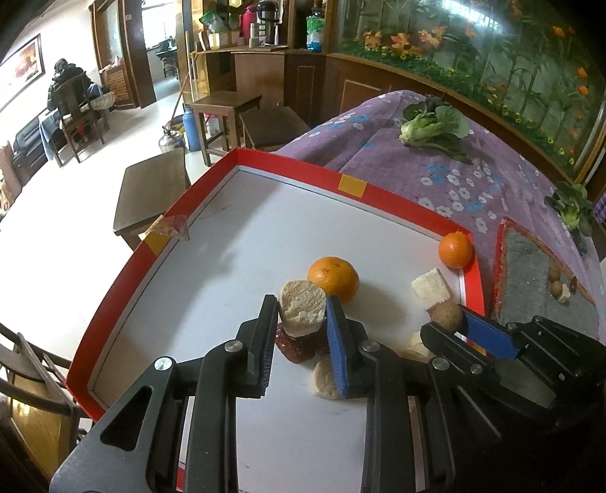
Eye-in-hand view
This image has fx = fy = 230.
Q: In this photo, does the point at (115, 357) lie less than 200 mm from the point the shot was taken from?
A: Yes.
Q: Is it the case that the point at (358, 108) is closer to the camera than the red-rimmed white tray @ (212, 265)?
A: No.
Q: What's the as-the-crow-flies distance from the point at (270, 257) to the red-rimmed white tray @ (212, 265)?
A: 45 mm.
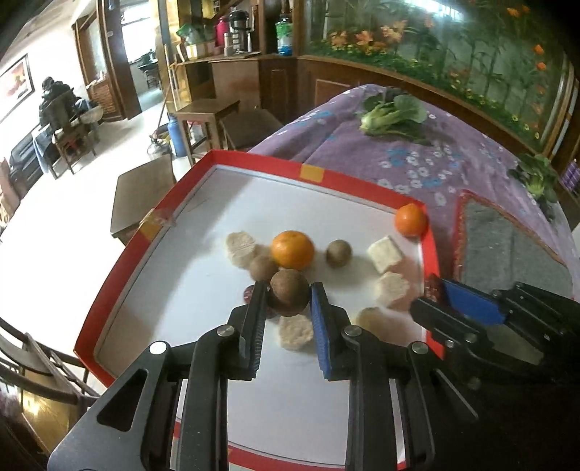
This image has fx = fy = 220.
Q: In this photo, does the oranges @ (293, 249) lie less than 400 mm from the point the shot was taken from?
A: Yes.
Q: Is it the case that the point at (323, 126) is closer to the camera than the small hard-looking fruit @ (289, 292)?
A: No.
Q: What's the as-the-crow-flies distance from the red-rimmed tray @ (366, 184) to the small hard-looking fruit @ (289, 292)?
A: 165 mm.
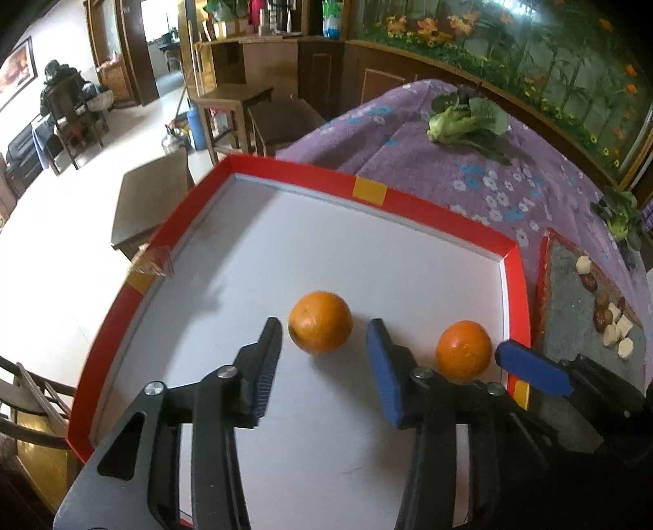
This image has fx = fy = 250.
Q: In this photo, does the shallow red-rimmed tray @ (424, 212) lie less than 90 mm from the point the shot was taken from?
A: No.
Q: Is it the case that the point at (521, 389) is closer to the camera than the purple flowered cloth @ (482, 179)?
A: Yes.
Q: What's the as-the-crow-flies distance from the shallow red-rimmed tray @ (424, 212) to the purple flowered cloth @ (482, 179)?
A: 171 mm.
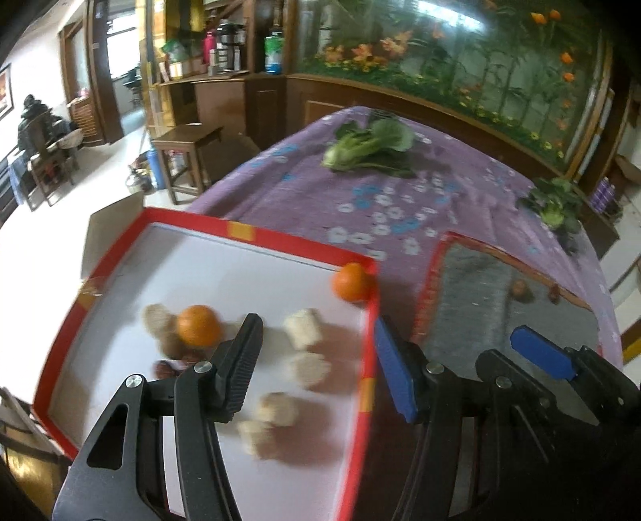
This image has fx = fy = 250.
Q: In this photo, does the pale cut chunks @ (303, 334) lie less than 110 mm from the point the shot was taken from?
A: No.
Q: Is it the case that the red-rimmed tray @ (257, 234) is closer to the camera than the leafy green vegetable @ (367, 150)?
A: Yes.
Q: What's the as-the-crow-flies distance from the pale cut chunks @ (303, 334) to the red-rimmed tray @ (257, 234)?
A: 110 mm.
